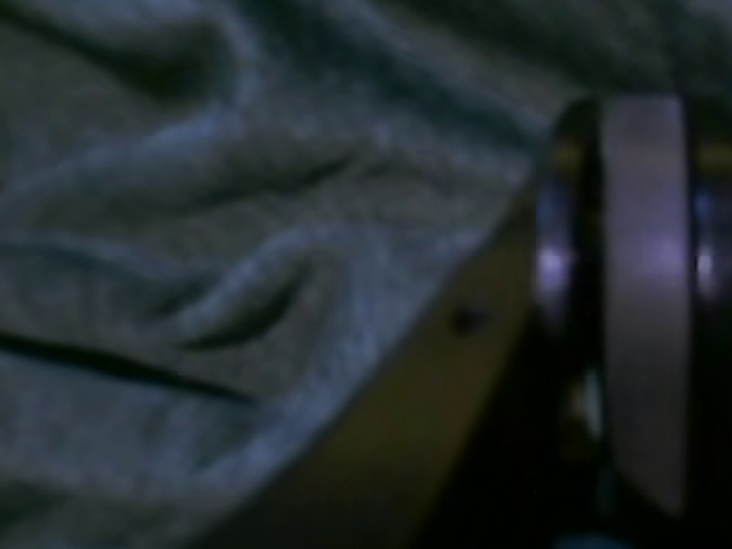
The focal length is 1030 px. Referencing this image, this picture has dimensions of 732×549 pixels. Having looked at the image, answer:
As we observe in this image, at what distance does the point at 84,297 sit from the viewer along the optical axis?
143 millimetres

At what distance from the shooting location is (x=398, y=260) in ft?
0.408

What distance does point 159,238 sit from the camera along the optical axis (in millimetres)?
140

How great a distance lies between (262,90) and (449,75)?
0.022 meters

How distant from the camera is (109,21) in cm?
13.6

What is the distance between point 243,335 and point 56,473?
1.17 inches

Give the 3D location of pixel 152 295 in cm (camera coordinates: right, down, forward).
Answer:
(-2.5, 0.2, 13.9)

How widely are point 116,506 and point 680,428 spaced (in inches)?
3.25

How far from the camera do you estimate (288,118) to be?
127mm

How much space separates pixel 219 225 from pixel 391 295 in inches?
0.98

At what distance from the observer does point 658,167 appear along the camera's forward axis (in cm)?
8.7

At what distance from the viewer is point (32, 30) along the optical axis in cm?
14.7

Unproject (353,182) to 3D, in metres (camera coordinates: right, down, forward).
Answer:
(-0.001, -0.011, 0.128)

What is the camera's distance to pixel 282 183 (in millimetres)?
131

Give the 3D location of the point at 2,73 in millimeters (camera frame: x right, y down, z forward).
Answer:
(-45, -27, 151)

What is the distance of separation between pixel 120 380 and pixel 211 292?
18 millimetres

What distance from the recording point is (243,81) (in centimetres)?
12.9
